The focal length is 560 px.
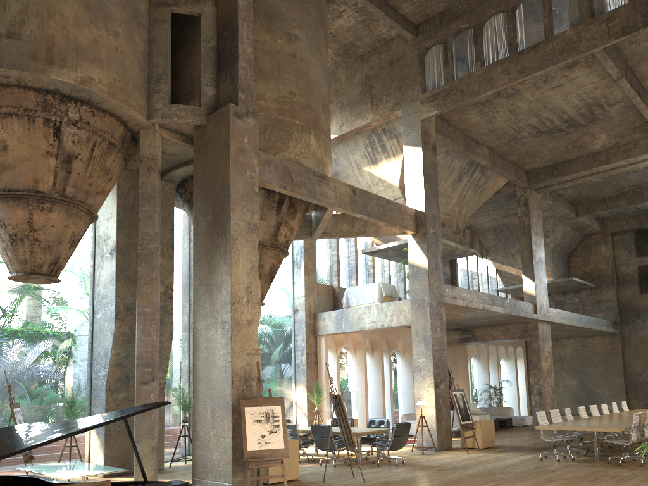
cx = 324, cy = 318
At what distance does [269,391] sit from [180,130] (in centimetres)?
516

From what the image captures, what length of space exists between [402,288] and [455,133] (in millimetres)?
6584

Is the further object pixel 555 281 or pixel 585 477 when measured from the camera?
pixel 555 281

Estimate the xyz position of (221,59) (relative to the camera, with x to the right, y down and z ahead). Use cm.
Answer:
(-185, -464, 999)

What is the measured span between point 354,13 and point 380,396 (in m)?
11.9

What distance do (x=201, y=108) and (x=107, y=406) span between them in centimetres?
609

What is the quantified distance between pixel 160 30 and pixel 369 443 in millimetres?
9437

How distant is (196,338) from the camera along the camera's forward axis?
9.57 m

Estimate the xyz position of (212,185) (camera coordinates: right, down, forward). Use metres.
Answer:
(-1.92, -2.29, 9.57)

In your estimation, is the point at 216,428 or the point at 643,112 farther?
the point at 643,112

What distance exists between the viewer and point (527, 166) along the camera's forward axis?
19988mm

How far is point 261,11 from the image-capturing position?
39.1 feet

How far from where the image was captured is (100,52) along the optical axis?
879cm

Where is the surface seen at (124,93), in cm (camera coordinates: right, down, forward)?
(-326, -368, 912)

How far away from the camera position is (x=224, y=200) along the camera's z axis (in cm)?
929

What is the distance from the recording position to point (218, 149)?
954 cm

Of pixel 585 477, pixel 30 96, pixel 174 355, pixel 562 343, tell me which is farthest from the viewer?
pixel 174 355

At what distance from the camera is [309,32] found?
1260cm

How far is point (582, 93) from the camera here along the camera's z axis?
49.3ft

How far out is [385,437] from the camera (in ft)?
38.2

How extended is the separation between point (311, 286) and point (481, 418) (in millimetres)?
31522

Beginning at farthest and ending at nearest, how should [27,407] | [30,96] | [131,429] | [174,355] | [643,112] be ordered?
1. [174,355]
2. [27,407]
3. [643,112]
4. [131,429]
5. [30,96]

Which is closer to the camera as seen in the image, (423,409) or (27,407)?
(423,409)
